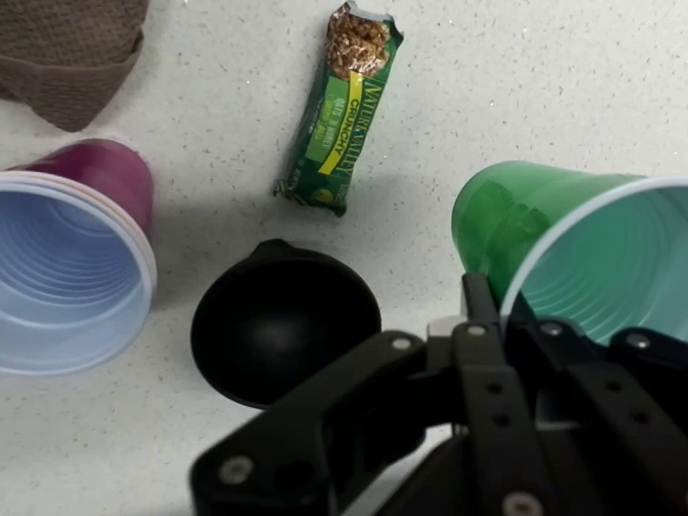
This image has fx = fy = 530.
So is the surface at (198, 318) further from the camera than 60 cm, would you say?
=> No.
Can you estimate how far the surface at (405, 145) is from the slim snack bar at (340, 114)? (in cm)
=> About 6.2 cm.
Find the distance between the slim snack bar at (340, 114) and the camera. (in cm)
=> About 32.7 cm.
